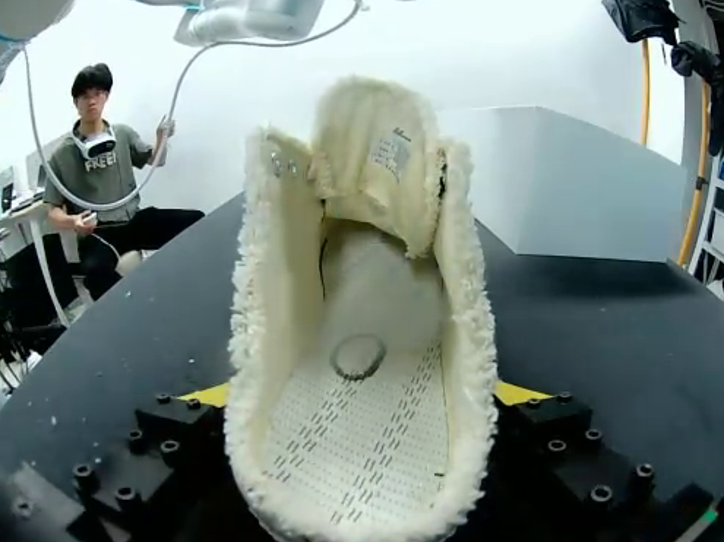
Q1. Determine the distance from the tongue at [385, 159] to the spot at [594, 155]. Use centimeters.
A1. I get 22.9cm.

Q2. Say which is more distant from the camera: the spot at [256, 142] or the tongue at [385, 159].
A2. I'd go with the tongue at [385, 159].

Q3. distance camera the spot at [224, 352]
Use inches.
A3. Maybe 5.6in.

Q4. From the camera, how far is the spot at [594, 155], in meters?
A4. Looks like 0.220m.

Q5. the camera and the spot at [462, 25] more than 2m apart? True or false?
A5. False

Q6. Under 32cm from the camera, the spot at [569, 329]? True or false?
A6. True

